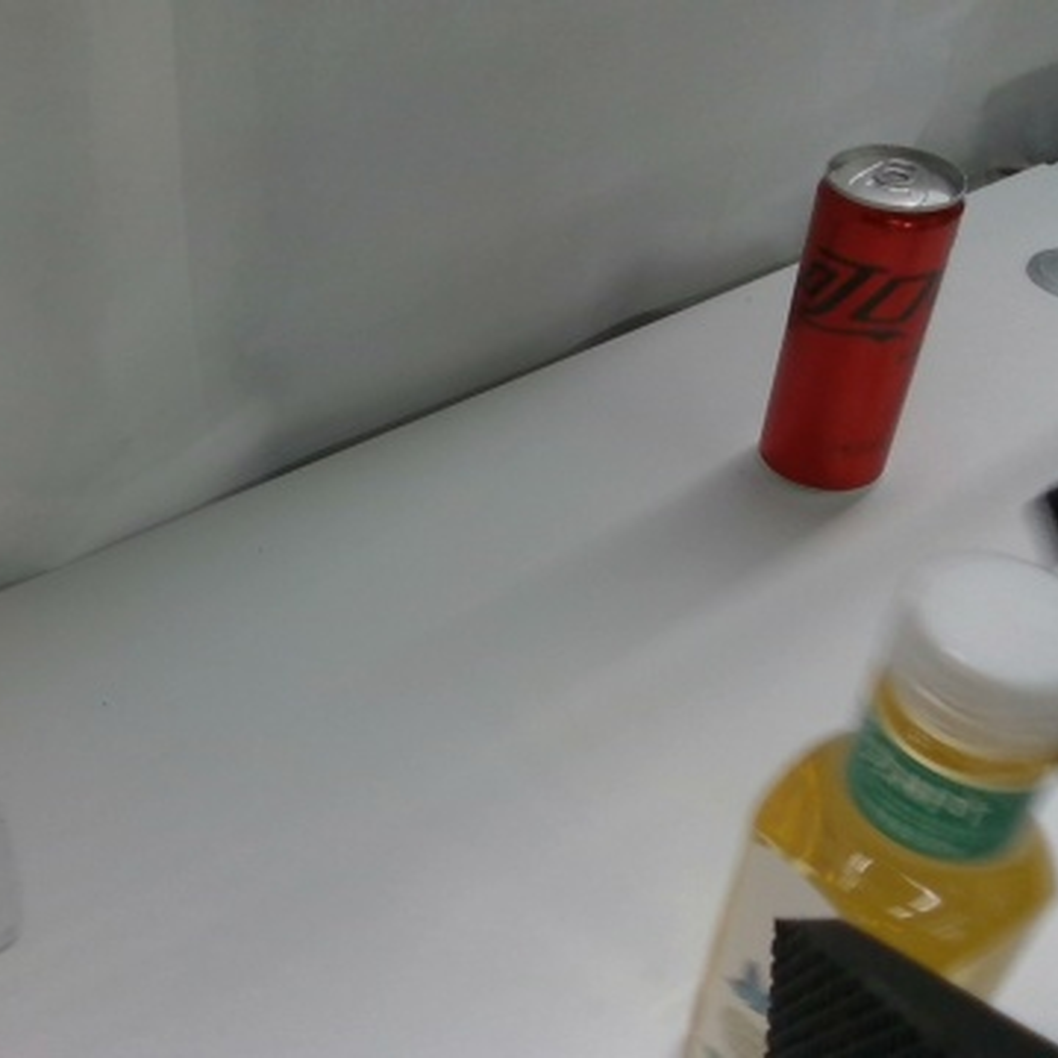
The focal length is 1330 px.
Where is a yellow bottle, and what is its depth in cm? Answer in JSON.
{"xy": [894, 847], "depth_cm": 26.7}
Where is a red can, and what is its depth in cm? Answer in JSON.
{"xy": [889, 204], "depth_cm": 50.8}
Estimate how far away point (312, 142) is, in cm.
52.6
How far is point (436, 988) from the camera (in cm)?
41.6
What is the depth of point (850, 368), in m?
0.54
